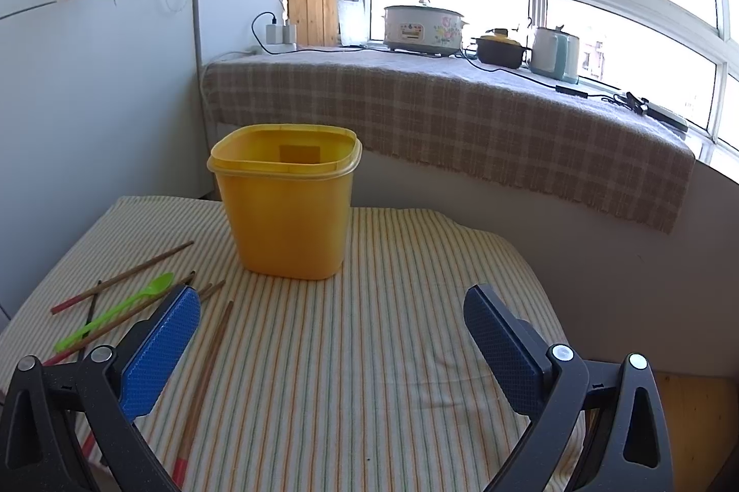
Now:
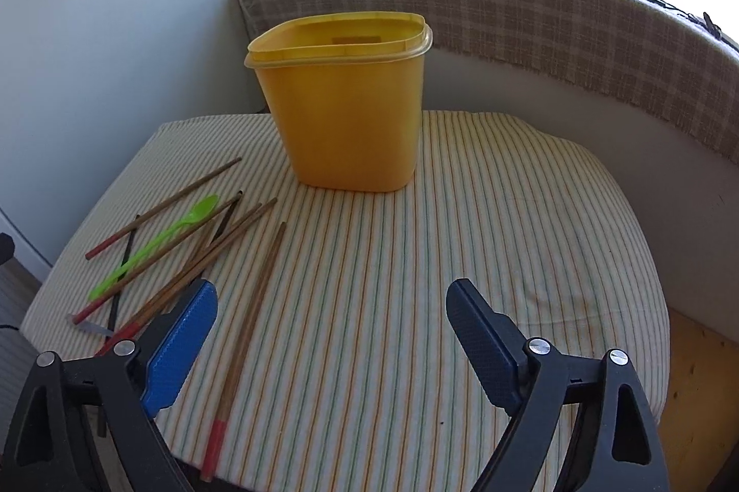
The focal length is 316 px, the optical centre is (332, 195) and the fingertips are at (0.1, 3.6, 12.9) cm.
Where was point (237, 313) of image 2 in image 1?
[193, 374]
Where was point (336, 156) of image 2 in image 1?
[276, 249]
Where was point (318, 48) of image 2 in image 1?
[267, 164]
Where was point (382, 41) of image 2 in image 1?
[319, 157]
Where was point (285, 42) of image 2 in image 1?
[240, 147]
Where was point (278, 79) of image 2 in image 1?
[233, 184]
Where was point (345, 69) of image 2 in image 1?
[287, 183]
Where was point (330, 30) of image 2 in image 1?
[278, 138]
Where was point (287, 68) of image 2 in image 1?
[241, 177]
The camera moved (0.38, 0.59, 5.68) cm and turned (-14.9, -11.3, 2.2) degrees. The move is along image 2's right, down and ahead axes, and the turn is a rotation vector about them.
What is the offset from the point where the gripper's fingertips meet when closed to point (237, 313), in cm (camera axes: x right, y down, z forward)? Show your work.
Same point in image 1: (193, 374)
Lens distortion: too large to triangulate
Depth ≈ 21.6 cm
Right of the camera ≈ -7.1 cm
Down from the camera ≈ 8.8 cm
Offset = (right, down, depth) − fingertips = (-7.1, 8.8, 21.6) − (0.1, 3.6, 12.9) = (-7.2, 5.2, 8.7) cm
Between the fingers? no
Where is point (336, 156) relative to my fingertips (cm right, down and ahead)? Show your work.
Same point in image 1: (276, 249)
Lens distortion: too large to triangulate
Depth ≈ 26.0 cm
Right of the camera = (x − centre x) × depth ÷ focal length = (336 − 332) × 26.0 ÷ 316 = 0.3 cm
Down from the camera = (y − centre y) × depth ÷ focal length = (156 − 195) × 26.0 ÷ 316 = -3.2 cm
Offset = (right, down, depth) − fingertips = (0.3, -3.2, 26.0) − (0.1, 3.6, 12.9) = (0.2, -6.8, 13.1) cm
Between the fingers? no
